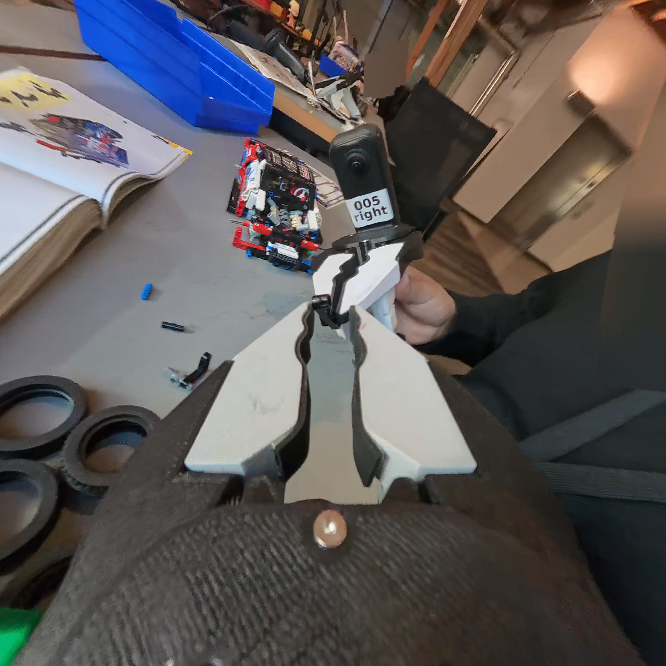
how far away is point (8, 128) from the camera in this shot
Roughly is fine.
233 mm
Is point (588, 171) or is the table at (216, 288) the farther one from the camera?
point (588, 171)
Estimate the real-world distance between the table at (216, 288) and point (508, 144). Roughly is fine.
5897 mm
